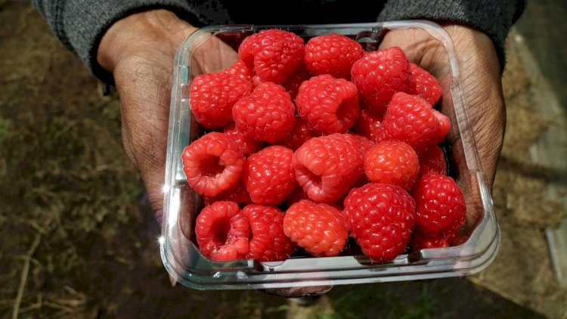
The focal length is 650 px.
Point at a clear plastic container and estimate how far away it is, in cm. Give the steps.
Location: (326, 266)
Opposite edges: (165, 169), (489, 196)
Apparent size = √((489 - 165)² + (196 - 169)²) = 325 px
Actual size ≈ 11.3 cm
Depth = focal length × actual size / apparent size = 650 × 11.3 / 325 = 22.6 cm
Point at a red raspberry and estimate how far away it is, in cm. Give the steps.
Location: (379, 219)
Opposite edges: (369, 184), (391, 258)
Apparent size = √((391 - 369)² + (258 - 184)²) = 77 px
Actual size ≈ 2.5 cm
Depth = focal length × actual size / apparent size = 650 × 2.5 / 77 = 21.1 cm
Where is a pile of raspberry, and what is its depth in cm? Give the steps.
Location: (320, 153)
Opposite edges: (193, 142), (456, 183)
Apparent size = √((456 - 193)² + (183 - 142)²) = 266 px
Actual size ≈ 9.4 cm
Depth = focal length × actual size / apparent size = 650 × 9.4 / 266 = 23.0 cm
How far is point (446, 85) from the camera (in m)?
0.257
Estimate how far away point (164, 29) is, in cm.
28.6
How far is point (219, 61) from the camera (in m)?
0.277
